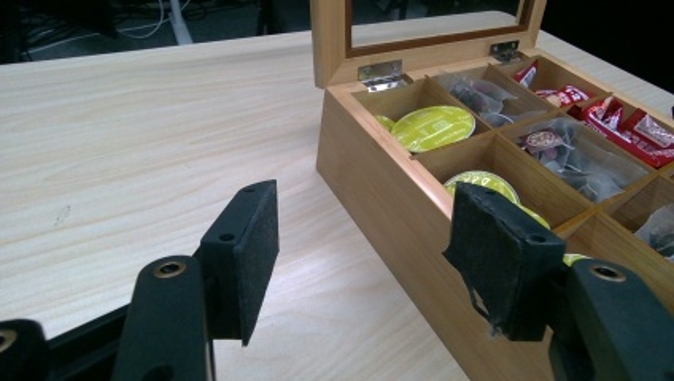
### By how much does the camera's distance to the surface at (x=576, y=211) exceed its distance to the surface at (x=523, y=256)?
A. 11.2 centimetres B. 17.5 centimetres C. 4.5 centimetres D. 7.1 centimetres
A

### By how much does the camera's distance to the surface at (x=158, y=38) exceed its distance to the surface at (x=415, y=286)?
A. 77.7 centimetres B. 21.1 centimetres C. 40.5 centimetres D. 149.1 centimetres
D

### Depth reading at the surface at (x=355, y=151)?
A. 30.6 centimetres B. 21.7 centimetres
B

